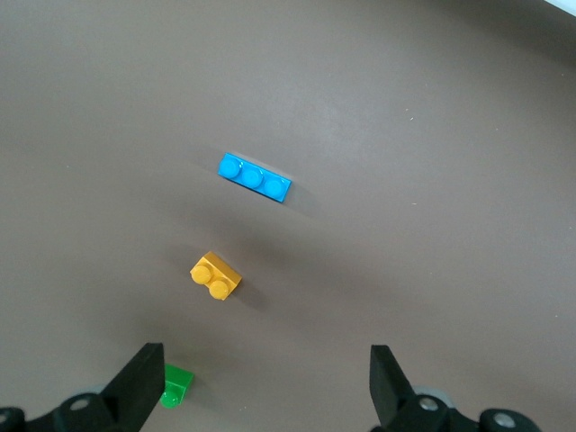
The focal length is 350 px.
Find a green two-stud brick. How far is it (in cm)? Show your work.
Pixel: (177, 385)
Edge pixels: (166, 406), (180, 368)
Span in pixels = sqrt((180 - 166)^2 + (406 - 368)^2) = 40 px
True span ≈ 5.8 cm
Depth = focal length * true span / span in pixels = 350 * 5.8 / 40 = 50.8 cm
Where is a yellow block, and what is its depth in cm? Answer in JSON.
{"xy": [216, 277], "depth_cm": 48.2}
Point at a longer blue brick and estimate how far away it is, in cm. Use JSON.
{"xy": [256, 177], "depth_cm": 44.7}
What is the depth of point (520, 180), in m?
0.48
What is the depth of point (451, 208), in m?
0.49
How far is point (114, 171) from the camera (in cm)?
50.8
